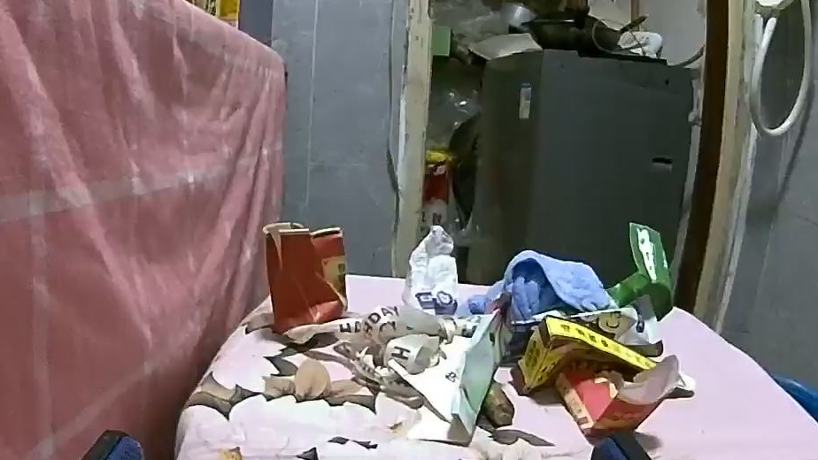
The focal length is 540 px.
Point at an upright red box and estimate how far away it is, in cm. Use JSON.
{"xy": [304, 277], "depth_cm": 38.8}
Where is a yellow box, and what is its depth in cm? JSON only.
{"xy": [581, 348], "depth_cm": 32.2}
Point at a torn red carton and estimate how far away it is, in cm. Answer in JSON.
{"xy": [612, 399], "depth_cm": 28.2}
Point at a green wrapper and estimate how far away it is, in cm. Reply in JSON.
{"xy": [647, 266], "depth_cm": 35.6}
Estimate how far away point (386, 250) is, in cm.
99.6
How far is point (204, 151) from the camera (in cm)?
41.1
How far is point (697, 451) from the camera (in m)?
0.27
